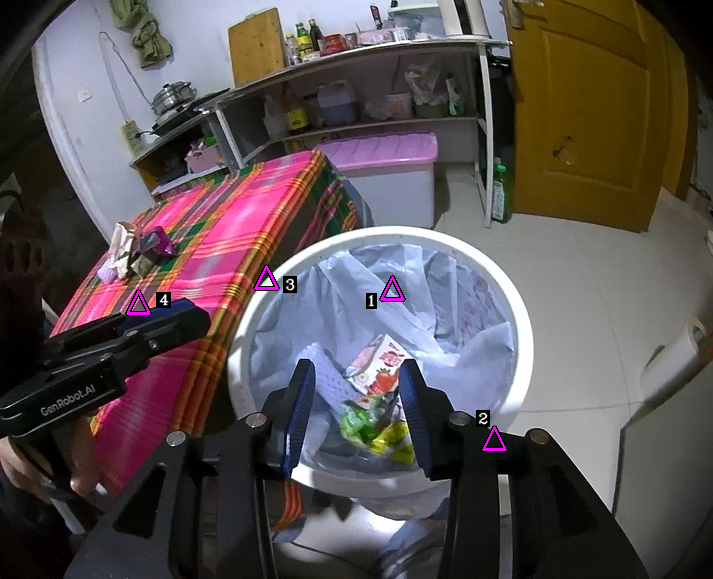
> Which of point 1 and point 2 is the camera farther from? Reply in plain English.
Between point 1 and point 2, the one lying at greater depth is point 1.
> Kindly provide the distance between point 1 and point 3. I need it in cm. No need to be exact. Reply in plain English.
The direct distance between point 1 and point 3 works out to 14 centimetres.
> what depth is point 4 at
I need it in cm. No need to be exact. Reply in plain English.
Point 4 sits 27 centimetres from the camera.
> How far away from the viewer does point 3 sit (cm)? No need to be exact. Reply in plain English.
The photo places point 3 at a depth of 28 centimetres.
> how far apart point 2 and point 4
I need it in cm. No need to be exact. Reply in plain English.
The vector from point 2 to point 4 has a length of 38 centimetres.
